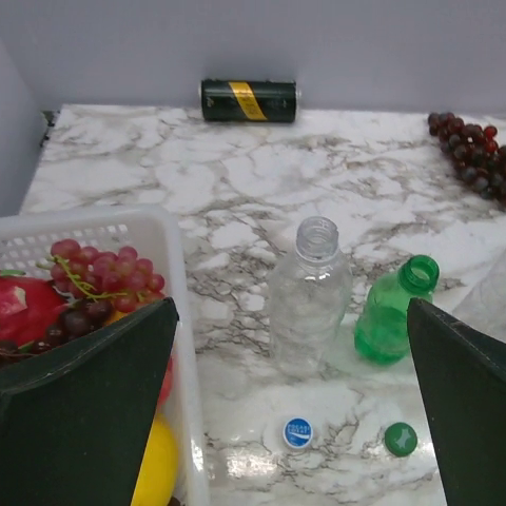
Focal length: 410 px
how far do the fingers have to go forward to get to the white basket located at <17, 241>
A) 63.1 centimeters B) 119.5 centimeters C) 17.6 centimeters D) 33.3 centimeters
C)

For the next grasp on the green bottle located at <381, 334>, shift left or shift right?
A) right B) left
A)

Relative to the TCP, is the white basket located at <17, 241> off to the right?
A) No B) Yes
A)

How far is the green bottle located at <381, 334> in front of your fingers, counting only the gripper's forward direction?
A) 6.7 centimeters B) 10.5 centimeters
B)

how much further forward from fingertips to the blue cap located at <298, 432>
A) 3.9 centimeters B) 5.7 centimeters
A)

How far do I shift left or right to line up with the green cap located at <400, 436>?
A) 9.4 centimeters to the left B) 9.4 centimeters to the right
B)

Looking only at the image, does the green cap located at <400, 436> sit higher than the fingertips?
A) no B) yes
A)

